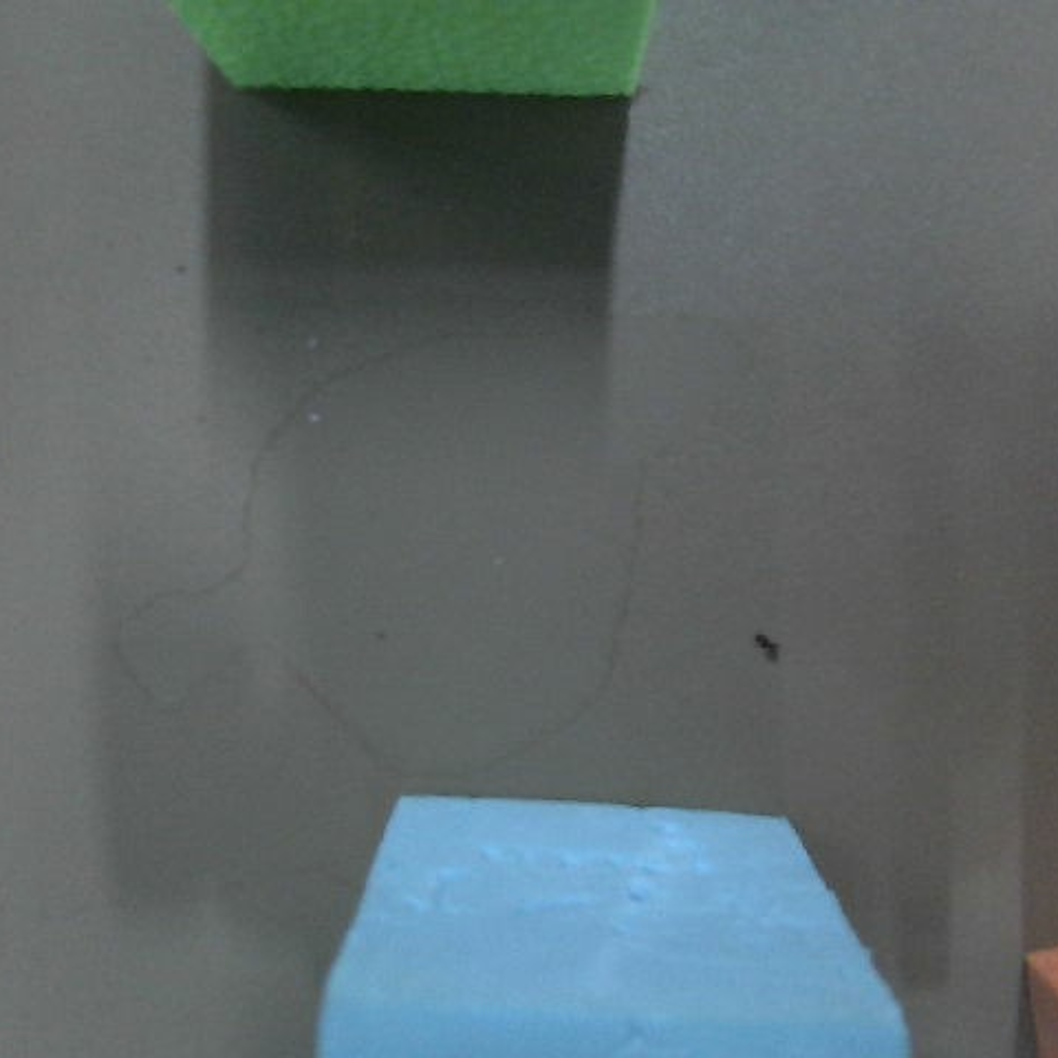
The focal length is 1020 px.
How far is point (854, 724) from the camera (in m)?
0.16
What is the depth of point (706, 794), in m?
0.16
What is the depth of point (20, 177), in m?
0.15
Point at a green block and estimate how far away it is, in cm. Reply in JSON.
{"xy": [413, 45], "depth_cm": 13.6}
